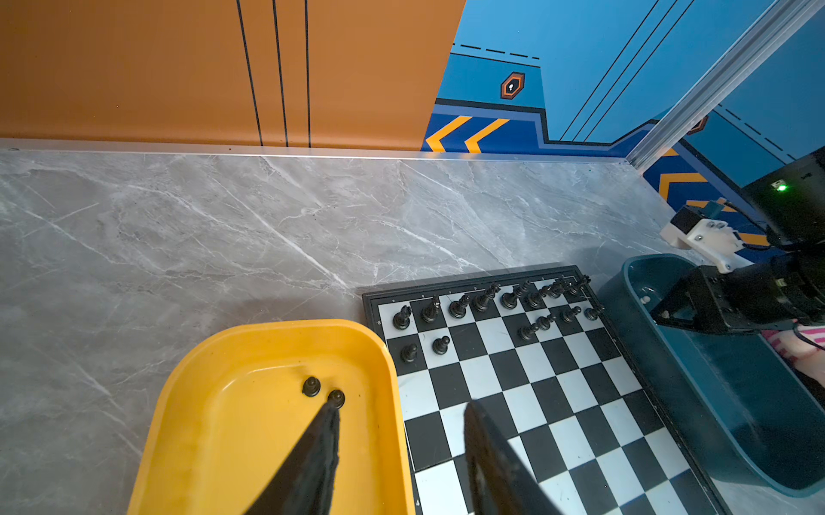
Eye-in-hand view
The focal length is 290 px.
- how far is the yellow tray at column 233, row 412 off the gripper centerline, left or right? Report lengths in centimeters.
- left 14.2 cm
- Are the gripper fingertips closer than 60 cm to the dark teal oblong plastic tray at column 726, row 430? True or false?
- true
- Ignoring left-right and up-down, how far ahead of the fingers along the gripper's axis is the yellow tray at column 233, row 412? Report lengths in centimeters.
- approx. 10.4 cm
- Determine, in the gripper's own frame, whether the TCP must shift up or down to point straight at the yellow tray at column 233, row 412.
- down
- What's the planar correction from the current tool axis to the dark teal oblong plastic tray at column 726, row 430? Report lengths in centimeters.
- right 31.5 cm and down 18.0 cm
